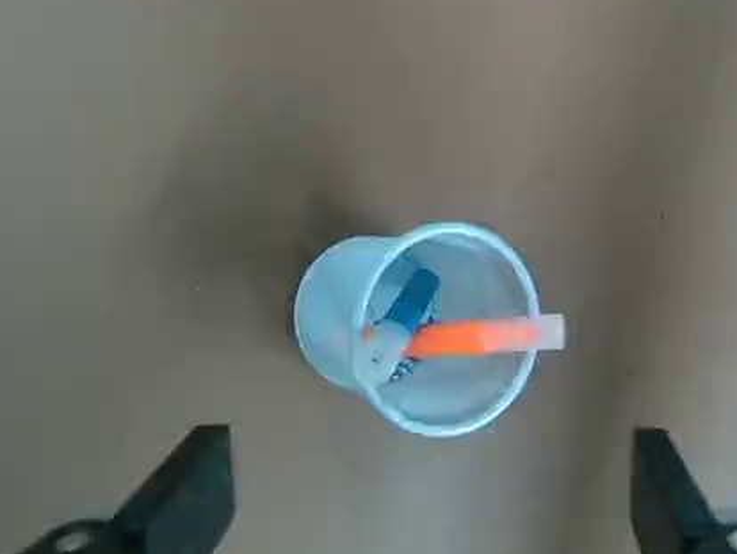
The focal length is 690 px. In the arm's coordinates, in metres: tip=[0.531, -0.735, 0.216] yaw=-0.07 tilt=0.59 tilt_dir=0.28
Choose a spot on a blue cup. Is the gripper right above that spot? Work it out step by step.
Blue cup: at (330, 312)
Where the gripper would land: (229, 342)
Offset right in the picture: about 0.034 m
Offset up in the picture: about 0.016 m
Picture right, in the arm's axes = (cos(yaw), sin(yaw)) = (cos(-0.07), sin(-0.07)) = (0.998, -0.070)
Picture up, in the arm's axes = (-sin(yaw), cos(yaw)) = (0.070, 0.998)
Move = offset right * picture right + offset up * picture up = 0.034 * (0.998, -0.070) + 0.016 * (0.070, 0.998) = (0.035, 0.014) m
Target = tip + move = (0.531, -0.735) + (0.035, 0.014) = (0.566, -0.721) m
Length of the move = sqrt(0.035^2 + 0.014^2) = 0.038 m
Lined up (within 0.02 m)? 0.038 >= 0.02, so no
